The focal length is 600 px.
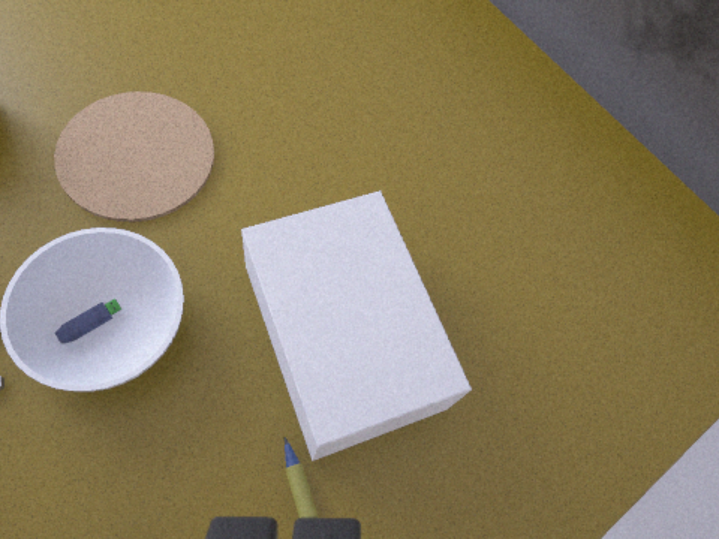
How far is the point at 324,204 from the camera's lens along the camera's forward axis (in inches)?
16.28

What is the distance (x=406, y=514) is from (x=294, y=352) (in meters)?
0.11

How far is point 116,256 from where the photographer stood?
0.36 meters

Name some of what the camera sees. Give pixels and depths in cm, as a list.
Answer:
- coaster [134, 156]: 40.6 cm
- box [351, 324]: 32.3 cm
- pen [298, 484]: 32.7 cm
- plug [87, 321]: 34.7 cm
- bowl [80, 288]: 36.2 cm

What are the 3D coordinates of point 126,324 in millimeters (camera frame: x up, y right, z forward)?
(-33, -139, 358)

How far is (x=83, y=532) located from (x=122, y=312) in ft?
0.40

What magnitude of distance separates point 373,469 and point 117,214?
0.743ft

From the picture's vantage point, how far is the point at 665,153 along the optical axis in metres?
0.51

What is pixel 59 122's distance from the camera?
16.35 inches

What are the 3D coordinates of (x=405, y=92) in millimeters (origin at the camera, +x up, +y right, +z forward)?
(136, 35, 464)

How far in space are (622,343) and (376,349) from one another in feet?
0.59

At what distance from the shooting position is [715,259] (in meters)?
0.43

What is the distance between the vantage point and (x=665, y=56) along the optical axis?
1.535 feet

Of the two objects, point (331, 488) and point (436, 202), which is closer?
point (331, 488)

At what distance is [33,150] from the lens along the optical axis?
0.40 metres

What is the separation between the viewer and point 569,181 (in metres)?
0.45
